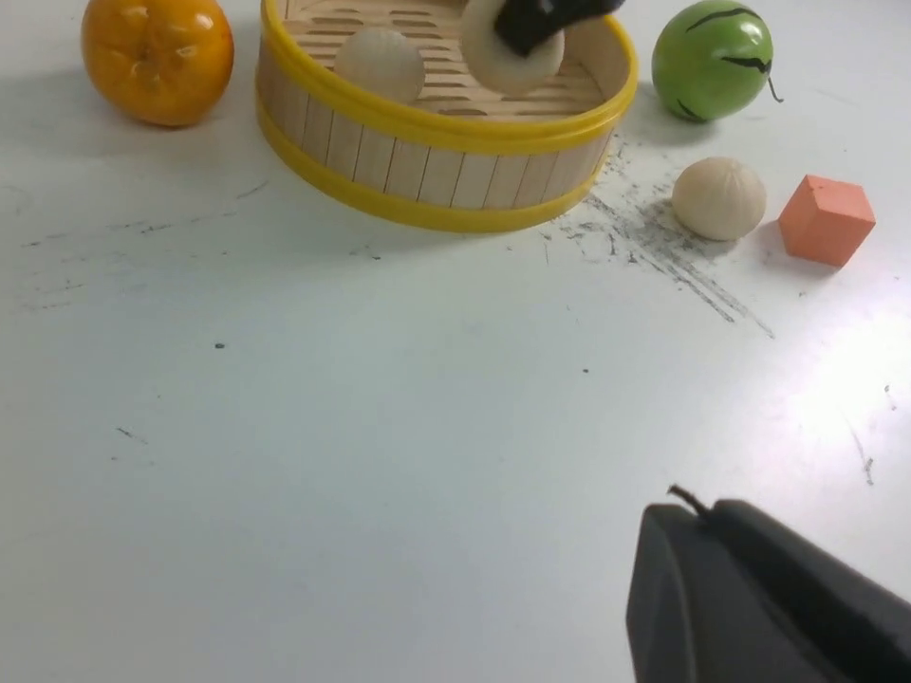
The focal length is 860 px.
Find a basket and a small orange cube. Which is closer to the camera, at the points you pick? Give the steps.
Basket: pixel (473, 159), depth: about 44.2 cm
Small orange cube: pixel (827, 219), depth: about 49.0 cm
Compare the depths: 44.2 < 49.0
Closer: basket
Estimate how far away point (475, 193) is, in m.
0.459
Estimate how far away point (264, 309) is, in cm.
41.3
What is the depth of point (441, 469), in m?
0.367
